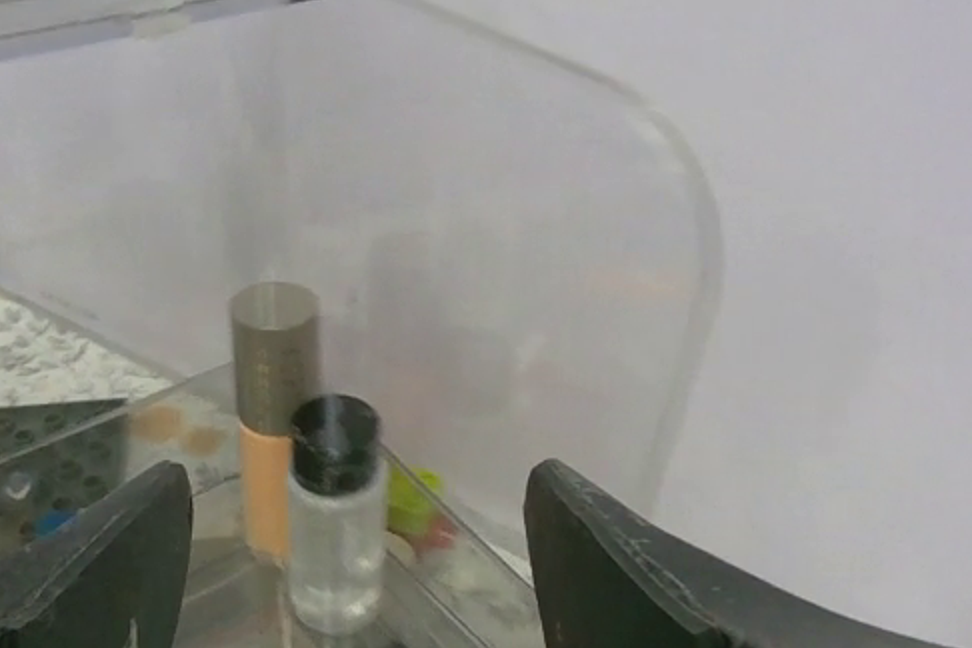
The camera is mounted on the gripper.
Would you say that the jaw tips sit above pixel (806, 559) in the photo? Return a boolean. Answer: True.
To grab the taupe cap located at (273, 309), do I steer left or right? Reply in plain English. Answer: From what I can see, left.
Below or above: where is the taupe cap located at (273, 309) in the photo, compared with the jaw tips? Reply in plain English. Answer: The taupe cap located at (273, 309) appears above the jaw tips in the photo.
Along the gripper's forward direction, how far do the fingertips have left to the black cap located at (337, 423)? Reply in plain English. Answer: The black cap located at (337, 423): 9.1 cm.
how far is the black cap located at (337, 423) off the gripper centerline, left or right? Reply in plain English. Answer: That's 0.7 cm to the left.
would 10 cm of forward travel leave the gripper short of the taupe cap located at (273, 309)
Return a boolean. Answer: true
